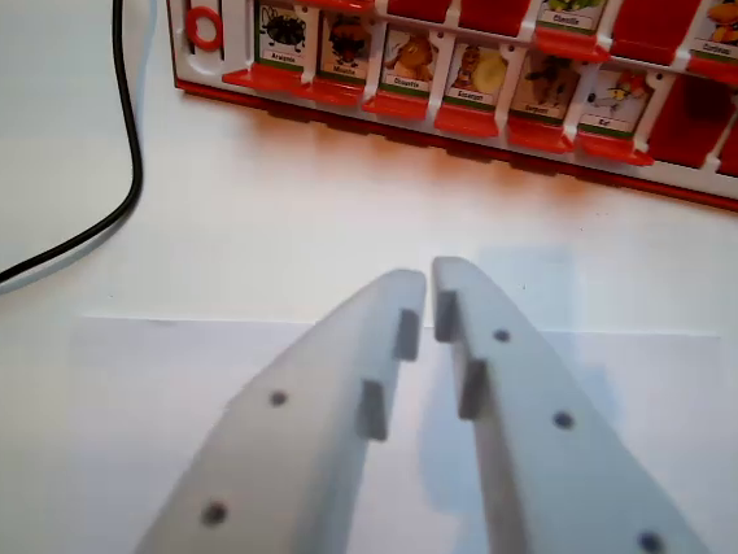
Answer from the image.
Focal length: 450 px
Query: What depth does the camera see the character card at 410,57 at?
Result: 21 centimeters.
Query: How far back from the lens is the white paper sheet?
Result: 20 centimeters.
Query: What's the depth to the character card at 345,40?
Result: 21 centimeters.
